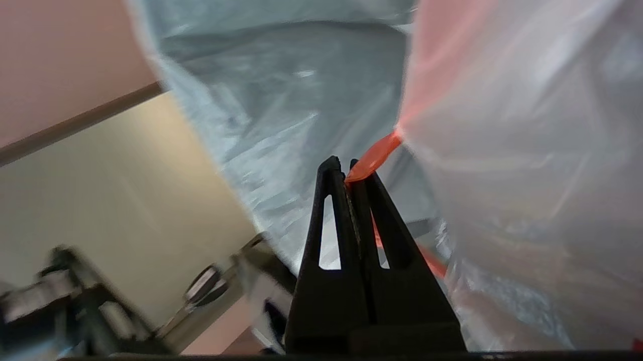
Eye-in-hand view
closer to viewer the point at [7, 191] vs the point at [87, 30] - the point at [87, 30]
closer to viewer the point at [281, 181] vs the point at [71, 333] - the point at [281, 181]
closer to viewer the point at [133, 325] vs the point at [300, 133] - the point at [300, 133]
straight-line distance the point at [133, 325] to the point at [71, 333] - 11.6 centimetres
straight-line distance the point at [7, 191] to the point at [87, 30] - 33.2 centimetres
